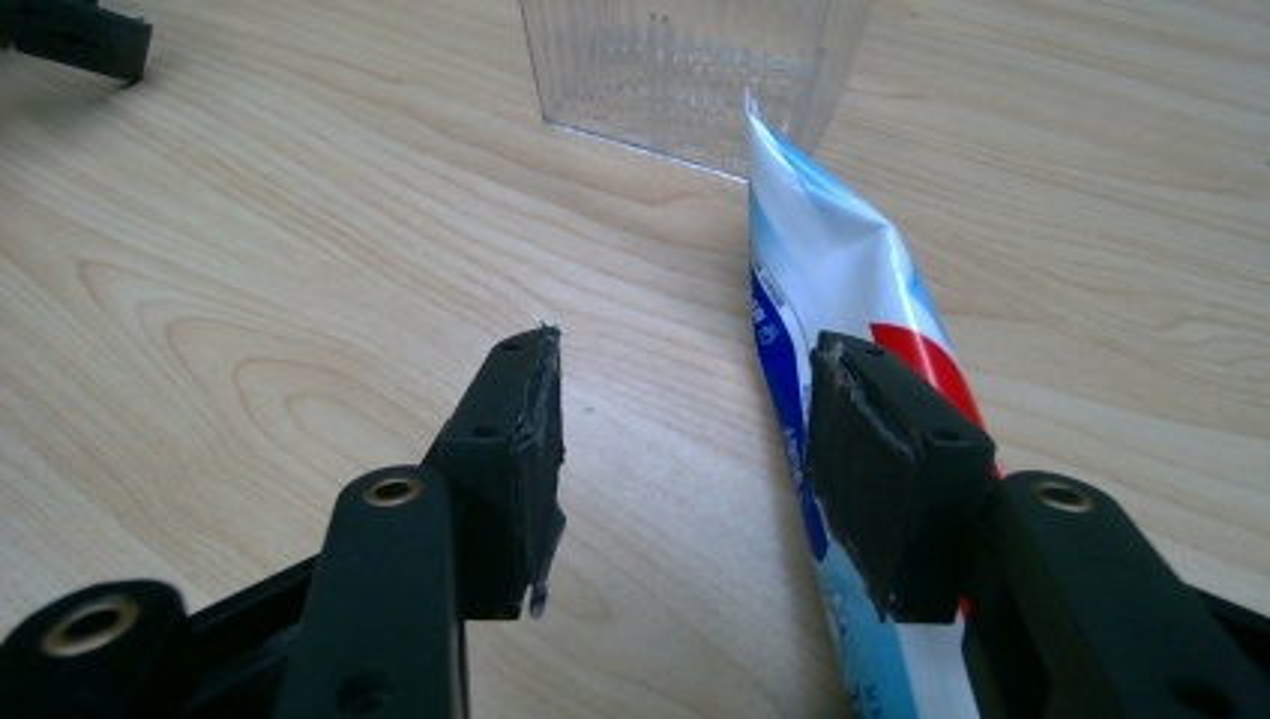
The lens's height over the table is 5.9 inches.
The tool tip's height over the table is 2.2 inches.
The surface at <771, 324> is 0.6 inches above the table.
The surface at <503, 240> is 0.0 inches above the table.
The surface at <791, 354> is 0.6 inches above the table.
